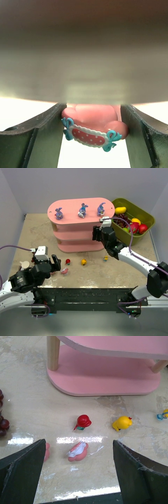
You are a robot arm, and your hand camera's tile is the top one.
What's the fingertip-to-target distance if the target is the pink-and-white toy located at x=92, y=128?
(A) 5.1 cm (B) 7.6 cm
(A)
